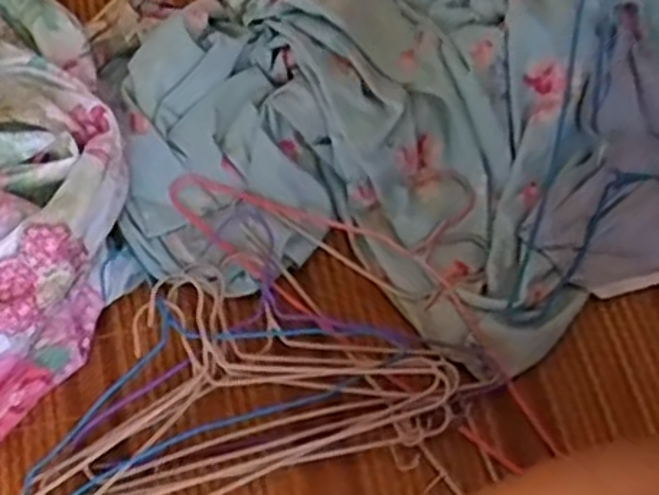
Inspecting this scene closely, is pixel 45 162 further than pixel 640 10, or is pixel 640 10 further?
pixel 640 10

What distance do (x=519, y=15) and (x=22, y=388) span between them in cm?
63.1

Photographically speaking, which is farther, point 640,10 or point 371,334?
point 640,10

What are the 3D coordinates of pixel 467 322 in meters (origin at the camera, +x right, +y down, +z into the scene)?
(0.137, 0.076, 0.833)

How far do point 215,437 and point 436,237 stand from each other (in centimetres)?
30.8

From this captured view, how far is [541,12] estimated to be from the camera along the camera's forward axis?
89.9cm

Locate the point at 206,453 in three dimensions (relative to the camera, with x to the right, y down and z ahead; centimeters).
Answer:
(-11.9, 19.9, 78.5)

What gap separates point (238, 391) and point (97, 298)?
172mm

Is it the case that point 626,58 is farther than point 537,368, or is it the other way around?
point 626,58

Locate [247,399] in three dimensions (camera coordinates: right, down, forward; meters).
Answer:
(-0.083, 0.151, 0.814)

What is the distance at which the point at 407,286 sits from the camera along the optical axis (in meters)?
0.86

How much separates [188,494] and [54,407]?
6.48 inches

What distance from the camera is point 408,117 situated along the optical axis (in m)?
0.87

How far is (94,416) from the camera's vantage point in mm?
806

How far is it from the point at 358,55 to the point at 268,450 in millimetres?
413

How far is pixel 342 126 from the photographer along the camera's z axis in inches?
33.63

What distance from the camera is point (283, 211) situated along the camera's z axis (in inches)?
34.58

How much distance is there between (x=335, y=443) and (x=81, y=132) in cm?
39.9

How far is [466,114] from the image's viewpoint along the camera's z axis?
87.3 cm

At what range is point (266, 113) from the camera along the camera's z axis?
0.86m

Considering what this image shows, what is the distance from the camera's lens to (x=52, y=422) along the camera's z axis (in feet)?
2.63
